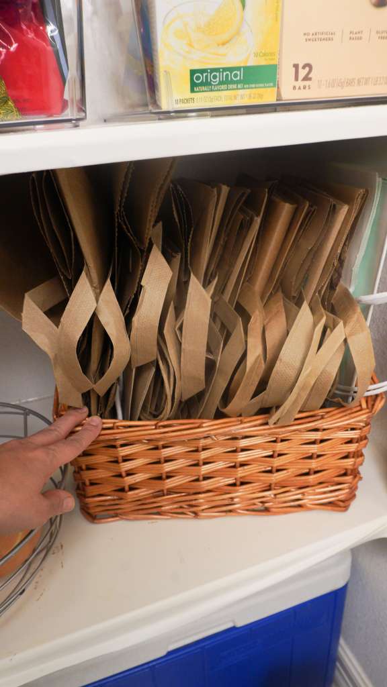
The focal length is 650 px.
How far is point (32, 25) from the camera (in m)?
0.51
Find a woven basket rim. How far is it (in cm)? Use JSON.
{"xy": [243, 421], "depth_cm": 68.4}
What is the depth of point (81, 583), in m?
0.69
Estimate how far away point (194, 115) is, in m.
0.54
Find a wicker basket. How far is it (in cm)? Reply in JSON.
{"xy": [225, 465], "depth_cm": 71.5}
